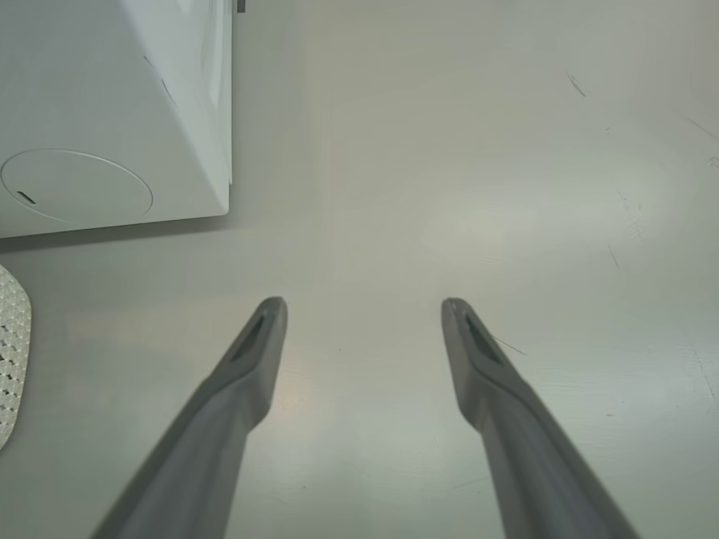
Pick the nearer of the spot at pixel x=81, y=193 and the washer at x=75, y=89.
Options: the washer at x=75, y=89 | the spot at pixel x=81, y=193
the washer at x=75, y=89
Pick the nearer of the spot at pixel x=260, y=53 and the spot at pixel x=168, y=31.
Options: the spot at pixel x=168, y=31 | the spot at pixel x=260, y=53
the spot at pixel x=168, y=31
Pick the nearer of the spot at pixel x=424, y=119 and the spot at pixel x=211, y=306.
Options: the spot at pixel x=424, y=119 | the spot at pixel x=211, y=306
the spot at pixel x=211, y=306
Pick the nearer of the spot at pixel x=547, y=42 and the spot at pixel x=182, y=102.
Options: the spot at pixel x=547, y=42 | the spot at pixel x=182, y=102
the spot at pixel x=182, y=102
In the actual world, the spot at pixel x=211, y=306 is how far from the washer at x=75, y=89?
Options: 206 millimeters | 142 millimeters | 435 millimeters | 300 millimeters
206 millimeters
